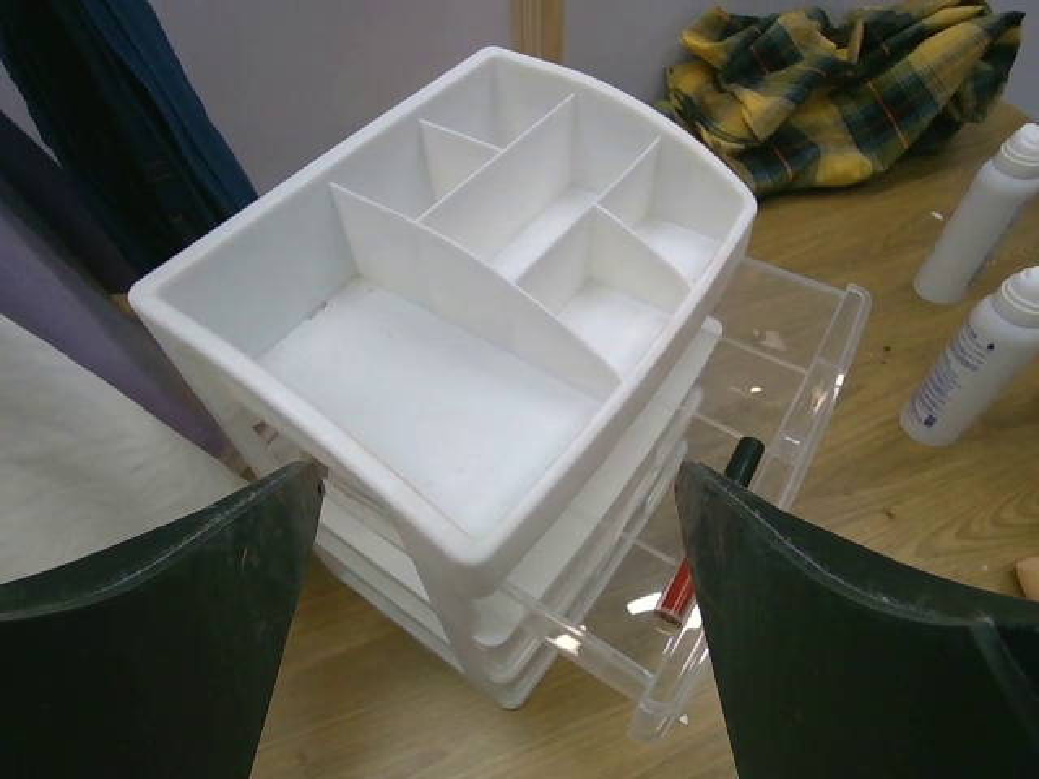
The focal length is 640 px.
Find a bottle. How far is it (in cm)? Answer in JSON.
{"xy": [1004, 185], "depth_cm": 47.9}
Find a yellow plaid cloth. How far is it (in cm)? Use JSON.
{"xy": [802, 101], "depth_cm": 62.2}
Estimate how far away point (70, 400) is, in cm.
22.3
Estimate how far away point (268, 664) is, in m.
0.121
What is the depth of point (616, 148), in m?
0.330
